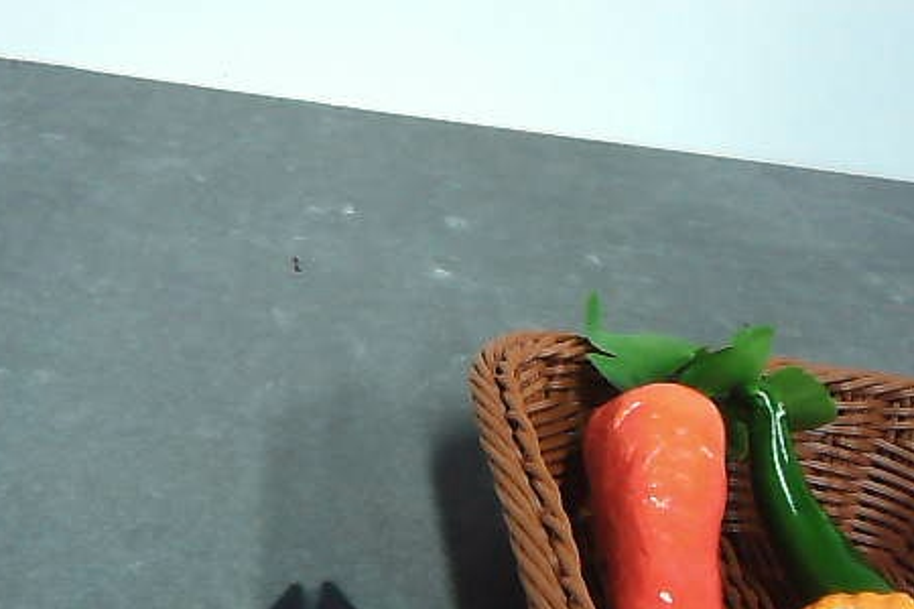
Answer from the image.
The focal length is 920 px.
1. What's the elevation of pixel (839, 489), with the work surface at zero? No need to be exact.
0.03 meters
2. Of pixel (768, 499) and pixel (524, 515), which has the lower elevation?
Pixel (768, 499)
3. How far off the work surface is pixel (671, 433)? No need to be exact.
0.07 meters
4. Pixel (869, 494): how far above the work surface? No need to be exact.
0.03 meters
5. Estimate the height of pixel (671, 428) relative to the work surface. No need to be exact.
0.07 meters
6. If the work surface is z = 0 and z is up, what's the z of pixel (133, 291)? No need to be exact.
0.00 meters
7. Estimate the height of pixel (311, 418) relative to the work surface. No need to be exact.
0.00 meters
